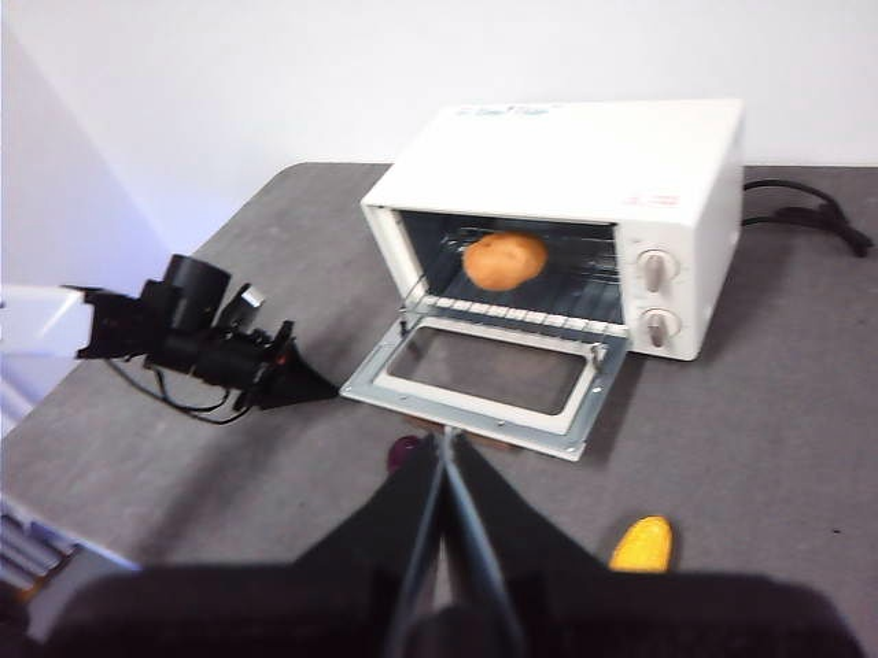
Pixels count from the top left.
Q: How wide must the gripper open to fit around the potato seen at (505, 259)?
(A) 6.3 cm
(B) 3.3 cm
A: (A)
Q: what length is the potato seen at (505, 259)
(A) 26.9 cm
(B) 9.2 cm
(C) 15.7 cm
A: (B)
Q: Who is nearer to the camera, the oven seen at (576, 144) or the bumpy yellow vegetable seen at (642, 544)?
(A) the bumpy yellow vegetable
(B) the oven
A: (A)
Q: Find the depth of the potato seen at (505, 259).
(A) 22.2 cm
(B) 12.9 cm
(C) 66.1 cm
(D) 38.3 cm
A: (C)
